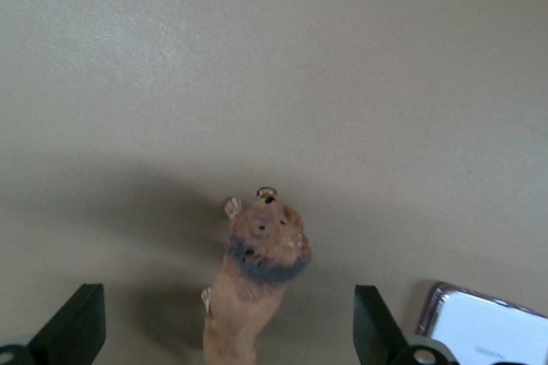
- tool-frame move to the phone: 0.15 m right; 0.07 m down; 0.09 m forward
